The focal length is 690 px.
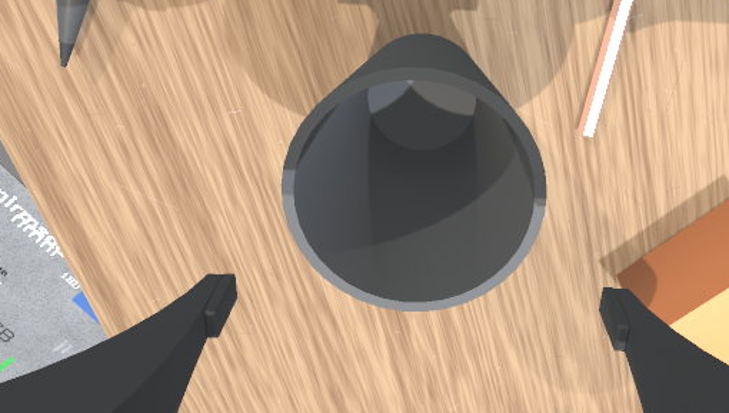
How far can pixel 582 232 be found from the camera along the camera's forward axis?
11.01 inches

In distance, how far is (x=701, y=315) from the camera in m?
0.24

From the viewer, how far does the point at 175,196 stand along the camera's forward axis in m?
0.29

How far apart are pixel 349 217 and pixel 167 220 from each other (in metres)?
0.12

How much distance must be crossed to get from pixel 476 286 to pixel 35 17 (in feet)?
0.63

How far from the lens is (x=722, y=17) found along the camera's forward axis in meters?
0.24

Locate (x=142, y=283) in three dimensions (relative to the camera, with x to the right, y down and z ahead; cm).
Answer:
(-9.4, 3.3, 30.9)

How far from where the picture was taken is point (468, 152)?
9.72 inches

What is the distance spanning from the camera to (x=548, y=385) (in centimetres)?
31.3

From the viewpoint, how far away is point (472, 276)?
0.19 meters

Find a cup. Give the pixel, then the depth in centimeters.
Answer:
(415, 180), 24.6 centimeters

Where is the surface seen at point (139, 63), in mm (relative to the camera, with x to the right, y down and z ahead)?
(-82, -52, 270)

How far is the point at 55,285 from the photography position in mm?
1150
